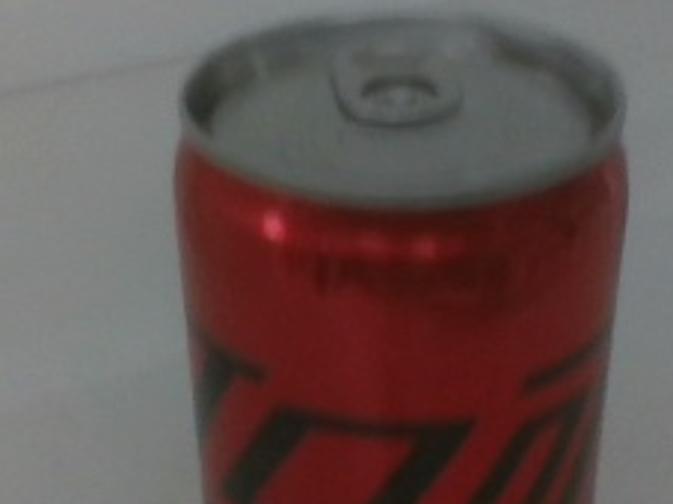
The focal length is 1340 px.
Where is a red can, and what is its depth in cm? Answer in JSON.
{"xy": [401, 188], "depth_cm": 14.6}
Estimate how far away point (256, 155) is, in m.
0.150
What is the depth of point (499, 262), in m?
0.153
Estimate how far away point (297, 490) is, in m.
0.163
